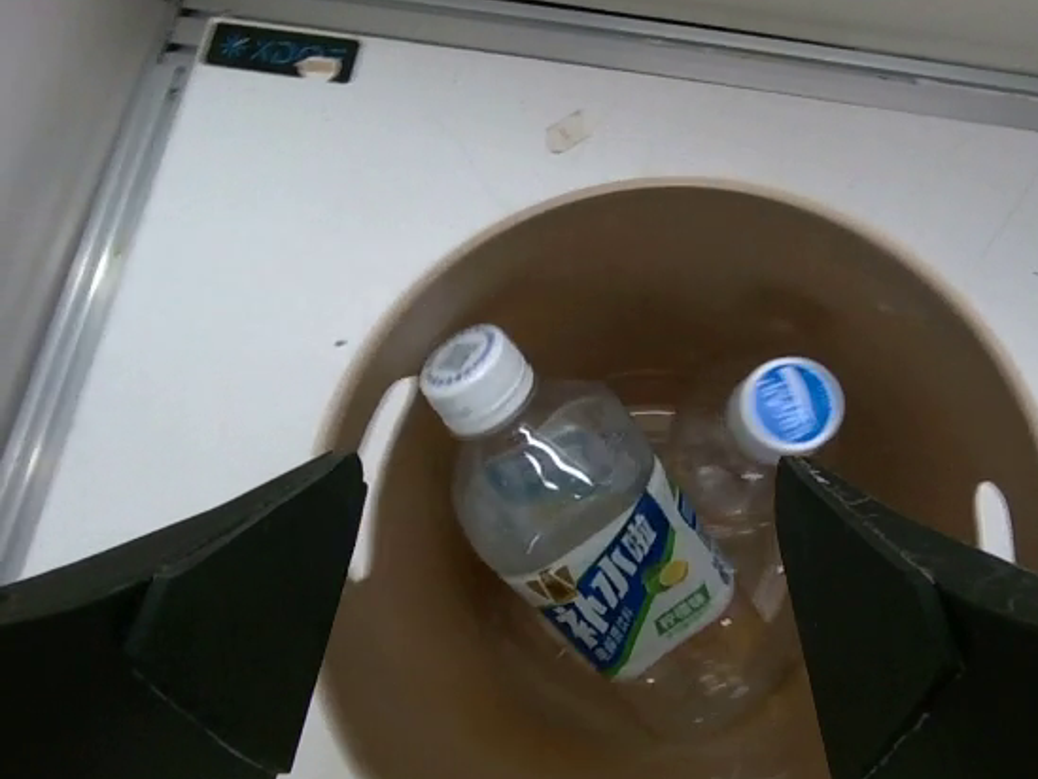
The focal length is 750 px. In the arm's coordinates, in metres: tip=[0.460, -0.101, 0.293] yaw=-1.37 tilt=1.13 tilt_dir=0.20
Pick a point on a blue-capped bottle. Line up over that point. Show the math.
Blue-capped bottle: pixel (787, 403)
Going straight down, the gripper lands at: (579, 505)
Error right in the picture ≈ 0.059 m
Error up in the picture ≈ 0.026 m
Picture right, in the arm's axes = (cos(yaw), sin(yaw)) = (cos(-1.37), sin(-1.37)) = (0.199, -0.980)
Picture up, in the arm's axes = (-sin(yaw), cos(yaw)) = (0.980, 0.199)
Move = error right × picture right + error up × picture up = 0.059 × (0.199, -0.980) + 0.026 × (0.980, 0.199) = (0.037, -0.053) m
New position = tip + move = (0.460, -0.101) + (0.037, -0.053) = (0.497, -0.154) m
Length of the move = √(0.037² + (-0.053)²) = 0.065 m
Lined up before moving (within 0.02 m)? 0.065 ≥ 0.02, so no
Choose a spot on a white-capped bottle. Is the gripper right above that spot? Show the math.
White-capped bottle: pixel (585, 541)
Going straight down, the gripper lands at: (579, 505)
Error right in the picture ≈ 0.002 m
Error up in the picture ≈ -0.011 m
Picture right, in the arm's axes = (cos(yaw), sin(yaw)) = (cos(-1.37), sin(-1.37)) = (0.199, -0.980)
Picture up, in the arm's axes = (-sin(yaw), cos(yaw)) = (0.980, 0.199)
Move = error right × picture right + error up × picture up = 0.002 × (0.199, -0.980) + (-0.011) × (0.980, 0.199) = (-0.010, -0.004) m
New position = tip + move = (0.460, -0.101) + (-0.010, -0.004) = (0.450, -0.105) m
Length of the move = √((-0.010)² + (-0.004)²) = 0.011 m
Lined up (within 0.02 m)? 0.011 < 0.02, so yes
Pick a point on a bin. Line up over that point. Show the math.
Bin: pixel (908, 362)
Going straight down, the gripper lands at: (579, 505)
Error right in the picture ≈ 0.097 m
Error up in the picture ≈ 0.039 m
Picture right, in the arm's axes = (cos(yaw), sin(yaw)) = (cos(-1.37), sin(-1.37)) = (0.199, -0.980)
Picture up, in the arm's axes = (-sin(yaw), cos(yaw)) = (0.980, 0.199)
Move = error right × picture right + error up × picture up = 0.097 × (0.199, -0.980) + 0.039 × (0.980, 0.199) = (0.058, -0.087) m
New position = tip + move = (0.460, -0.101) + (0.058, -0.087) = (0.518, -0.188) m
Length of the move = √(0.058² + (-0.087)²) = 0.105 m
Lined up before moving (within 0.02 m)? 0.105 ≥ 0.02, so no
